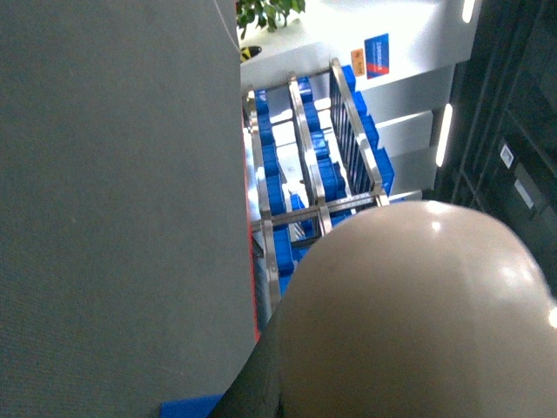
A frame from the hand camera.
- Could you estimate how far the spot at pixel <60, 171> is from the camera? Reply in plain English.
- The depth of the spot at pixel <60, 171> is 286mm.
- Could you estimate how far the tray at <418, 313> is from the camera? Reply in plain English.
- The depth of the tray at <418, 313> is 68mm.
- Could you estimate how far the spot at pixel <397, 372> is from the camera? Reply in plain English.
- The depth of the spot at pixel <397, 372> is 66mm.
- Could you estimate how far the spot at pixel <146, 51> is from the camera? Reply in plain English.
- The depth of the spot at pixel <146, 51> is 510mm.
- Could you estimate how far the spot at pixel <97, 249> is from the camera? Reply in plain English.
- The depth of the spot at pixel <97, 249> is 311mm.
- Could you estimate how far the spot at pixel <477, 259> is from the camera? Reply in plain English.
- The depth of the spot at pixel <477, 259> is 73mm.
